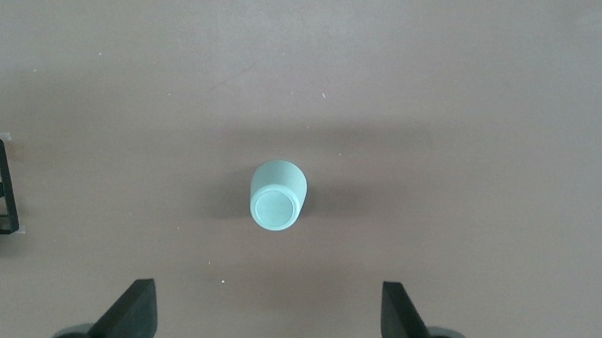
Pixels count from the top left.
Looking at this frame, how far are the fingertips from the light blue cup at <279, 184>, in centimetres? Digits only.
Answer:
27
